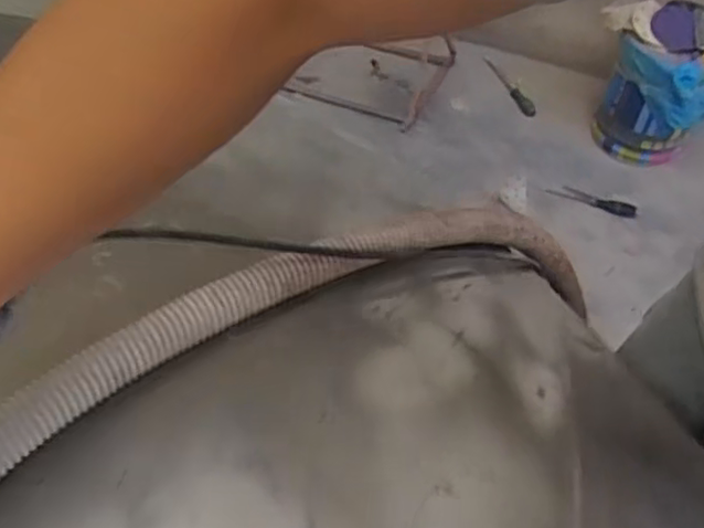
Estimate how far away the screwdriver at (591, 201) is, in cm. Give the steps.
Edges: (545, 189), (637, 213)
Actual span across the line of sight ≈ 25.1 cm
Apparent span = sqrt((637 - 545)^2 + (213 - 189)^2) = 95 px
Focal length ≈ 700 px
Distance from the camera = focal length * actual span / apparent span = 700 * 25.1 / 95 = 184.9 cm
